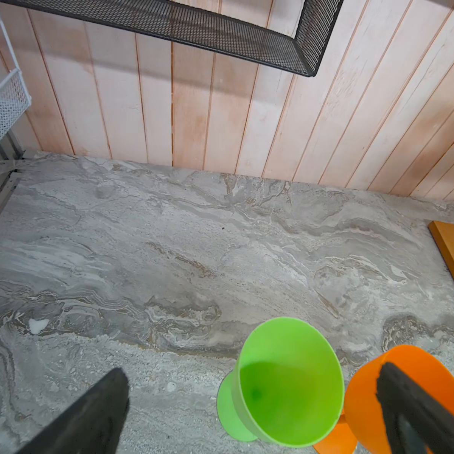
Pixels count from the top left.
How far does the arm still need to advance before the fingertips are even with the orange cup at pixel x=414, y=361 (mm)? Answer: around 96 mm
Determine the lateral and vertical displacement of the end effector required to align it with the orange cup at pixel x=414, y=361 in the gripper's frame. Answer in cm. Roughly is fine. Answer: right by 15 cm, then down by 11 cm
